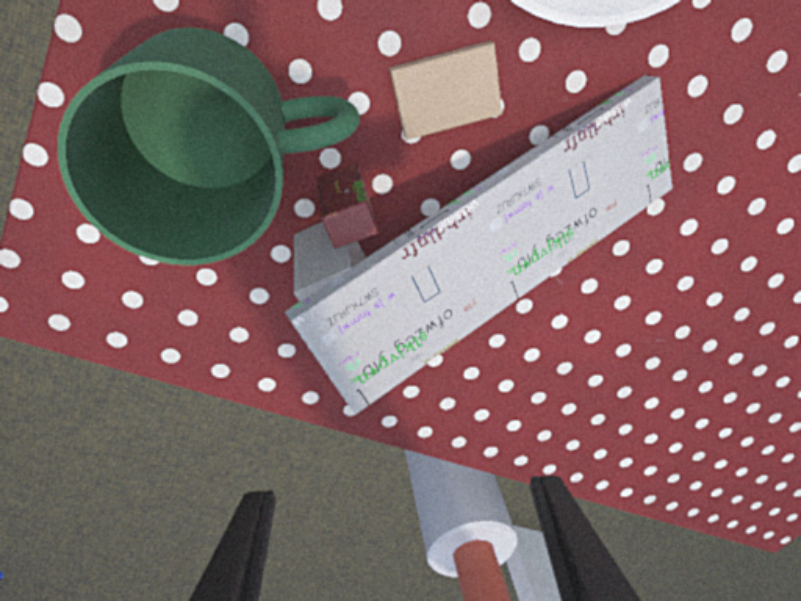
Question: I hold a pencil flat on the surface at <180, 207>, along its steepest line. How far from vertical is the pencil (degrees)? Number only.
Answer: 0

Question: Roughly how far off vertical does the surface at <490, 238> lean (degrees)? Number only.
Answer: 71

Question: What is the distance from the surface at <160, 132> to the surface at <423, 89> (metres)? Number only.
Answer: 0.14

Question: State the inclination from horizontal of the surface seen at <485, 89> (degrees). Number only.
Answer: 0

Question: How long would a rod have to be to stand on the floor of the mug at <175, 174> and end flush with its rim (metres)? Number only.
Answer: 0.08

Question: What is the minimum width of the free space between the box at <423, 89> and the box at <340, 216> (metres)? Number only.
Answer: 0.03

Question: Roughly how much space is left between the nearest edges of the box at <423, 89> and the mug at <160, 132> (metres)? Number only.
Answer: 0.03

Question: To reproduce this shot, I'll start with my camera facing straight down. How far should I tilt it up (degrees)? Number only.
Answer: 35

